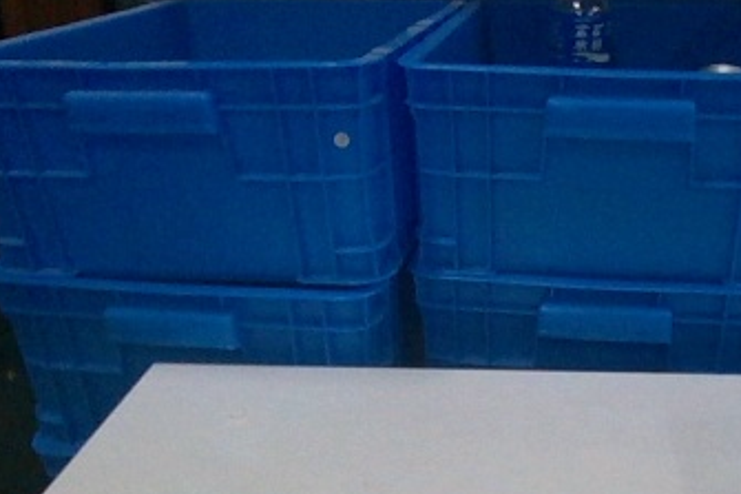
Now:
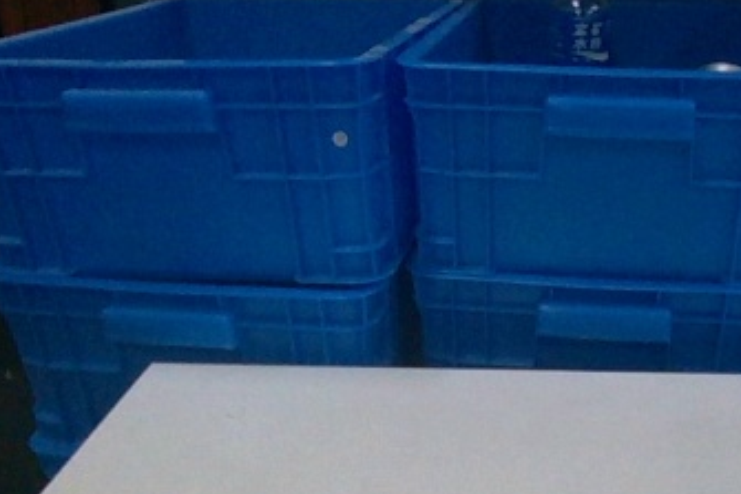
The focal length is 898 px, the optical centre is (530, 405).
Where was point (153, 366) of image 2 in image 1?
[155, 367]
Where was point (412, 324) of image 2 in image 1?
[413, 325]
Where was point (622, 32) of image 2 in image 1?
[623, 33]
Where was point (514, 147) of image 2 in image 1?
[515, 148]
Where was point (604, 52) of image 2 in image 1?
[605, 53]
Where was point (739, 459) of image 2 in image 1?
[740, 460]
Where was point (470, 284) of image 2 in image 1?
[471, 285]
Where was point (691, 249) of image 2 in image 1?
[691, 250]
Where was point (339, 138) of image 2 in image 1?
[341, 139]
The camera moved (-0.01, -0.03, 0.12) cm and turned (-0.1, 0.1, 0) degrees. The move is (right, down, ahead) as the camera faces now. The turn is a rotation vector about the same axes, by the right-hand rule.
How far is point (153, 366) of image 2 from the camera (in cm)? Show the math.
Match in image 1: (155, 367)
Lens distortion: small
Without the rotation = (155, 367) rotated by (0.1, -0.1, 0) degrees = (153, 365)
Parallax in y = 365 - 366 = -1 px, too small to triangulate
Depth by eye: about 66.4 cm
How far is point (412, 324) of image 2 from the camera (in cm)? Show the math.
Match in image 1: (413, 325)
Lens distortion: small
Without the rotation = (413, 325) rotated by (0.1, -0.1, 0) degrees = (411, 323)
Parallax in x = 411 - 412 = -1 px, too small to triangulate
Depth by eye: about 73.1 cm
